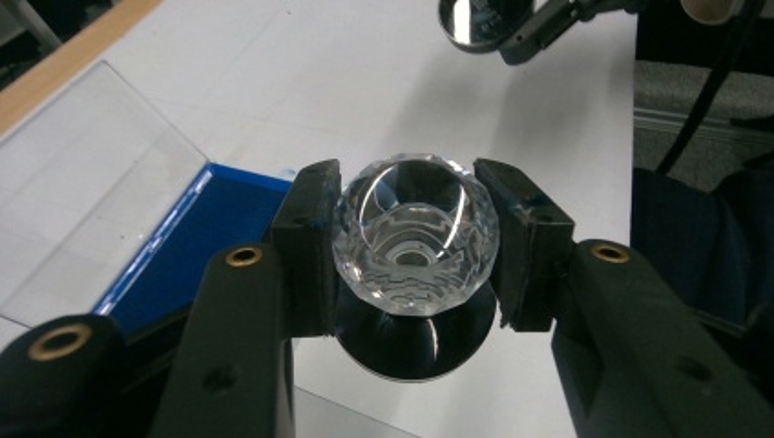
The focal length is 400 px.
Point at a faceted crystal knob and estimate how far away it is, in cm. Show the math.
Location: (415, 216)
Edges: (415, 156), (415, 314)
Size in pixels = 314 - 156 = 158 px
True size ≈ 4.0 cm
Distance = focal length × true size / size in pixels = 400 × 4.0 / 158 = 10.1 cm
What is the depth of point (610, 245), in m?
0.08
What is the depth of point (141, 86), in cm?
36.3
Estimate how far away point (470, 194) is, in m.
0.10
